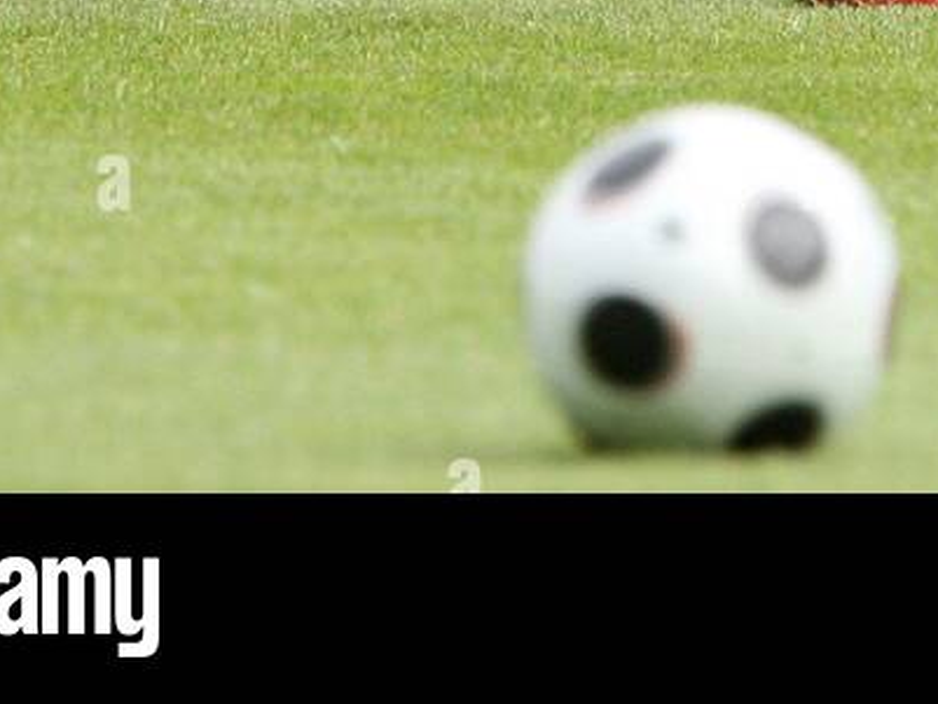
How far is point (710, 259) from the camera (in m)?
5.39
